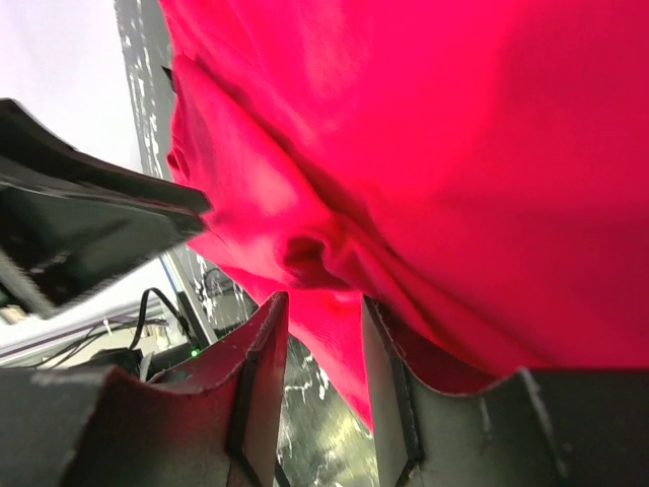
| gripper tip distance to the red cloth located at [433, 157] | 7 cm |
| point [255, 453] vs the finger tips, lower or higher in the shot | lower |
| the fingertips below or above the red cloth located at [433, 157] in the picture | below |
